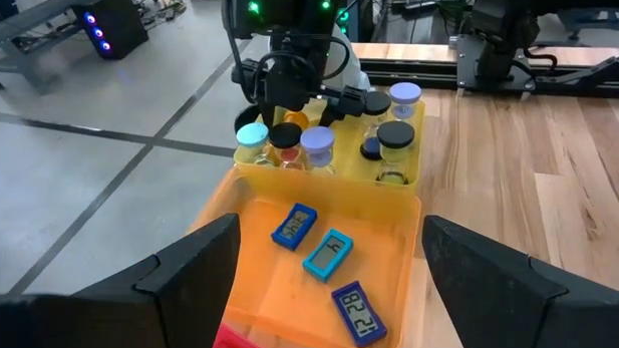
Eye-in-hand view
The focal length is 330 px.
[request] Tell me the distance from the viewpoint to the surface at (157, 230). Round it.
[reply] 156 centimeters
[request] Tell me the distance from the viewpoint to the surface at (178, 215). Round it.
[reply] 161 centimeters
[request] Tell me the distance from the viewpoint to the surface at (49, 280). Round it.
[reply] 144 centimeters
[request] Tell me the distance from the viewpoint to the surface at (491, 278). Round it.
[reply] 7 centimeters
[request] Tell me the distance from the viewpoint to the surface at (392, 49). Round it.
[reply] 77 centimeters
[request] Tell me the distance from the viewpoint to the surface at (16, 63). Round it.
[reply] 270 centimeters
